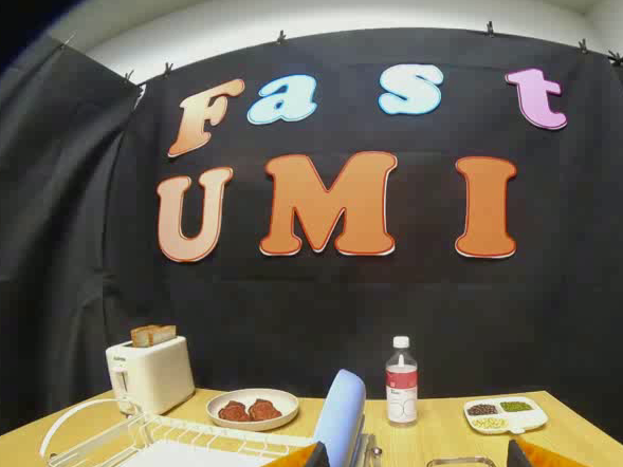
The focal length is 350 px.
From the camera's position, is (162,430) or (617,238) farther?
(617,238)

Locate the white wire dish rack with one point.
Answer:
(173,455)

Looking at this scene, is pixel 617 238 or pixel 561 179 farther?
pixel 561 179

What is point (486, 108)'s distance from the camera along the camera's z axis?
852mm

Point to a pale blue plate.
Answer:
[343,427]

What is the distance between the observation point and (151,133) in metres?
1.151

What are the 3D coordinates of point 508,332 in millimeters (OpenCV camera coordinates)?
(474, 267, 709)

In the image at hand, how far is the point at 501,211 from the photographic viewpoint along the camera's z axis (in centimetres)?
78.0

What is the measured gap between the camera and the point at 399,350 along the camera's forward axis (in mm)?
577

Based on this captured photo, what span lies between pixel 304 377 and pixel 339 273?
32.4 centimetres

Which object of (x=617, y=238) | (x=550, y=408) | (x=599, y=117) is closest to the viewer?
(x=550, y=408)

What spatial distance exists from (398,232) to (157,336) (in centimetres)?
63.1

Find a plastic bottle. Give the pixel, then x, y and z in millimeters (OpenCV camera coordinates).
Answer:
[401, 384], at (148, 301, 536)

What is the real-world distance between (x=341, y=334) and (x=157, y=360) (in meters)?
0.452

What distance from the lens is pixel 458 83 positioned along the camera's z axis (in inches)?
35.02

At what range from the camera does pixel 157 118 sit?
3.824ft

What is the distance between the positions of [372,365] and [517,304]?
40.6 centimetres

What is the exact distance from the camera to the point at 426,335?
765 millimetres

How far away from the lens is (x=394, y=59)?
0.963 metres

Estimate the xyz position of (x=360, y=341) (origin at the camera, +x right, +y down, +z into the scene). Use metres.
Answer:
(0.113, 0.304, 0.806)

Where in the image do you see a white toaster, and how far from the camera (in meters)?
(149, 373), 0.597 meters
